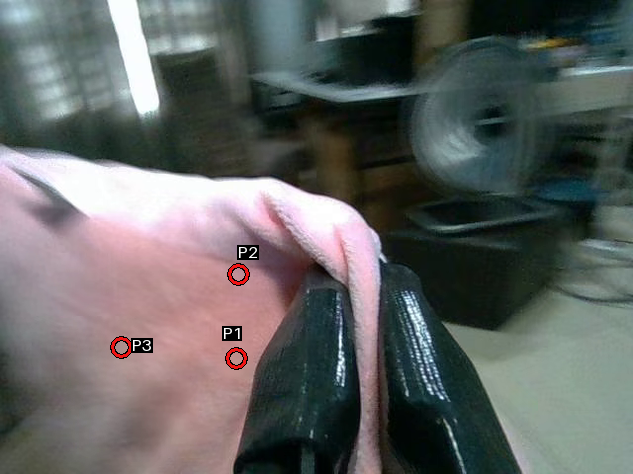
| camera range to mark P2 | 11.2 cm |
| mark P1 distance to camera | 10.9 cm |
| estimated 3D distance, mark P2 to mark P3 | 5.1 cm |
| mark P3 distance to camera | 12.9 cm |
